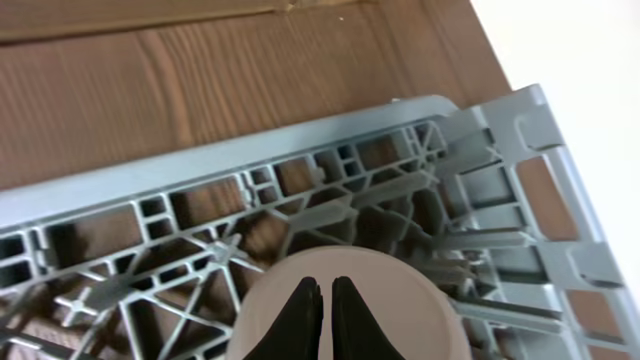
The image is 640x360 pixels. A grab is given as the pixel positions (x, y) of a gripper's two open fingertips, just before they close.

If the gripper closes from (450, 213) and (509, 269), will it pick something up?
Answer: Yes

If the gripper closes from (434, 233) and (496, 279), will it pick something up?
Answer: No

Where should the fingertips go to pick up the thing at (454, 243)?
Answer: [[469, 215], [484, 266]]

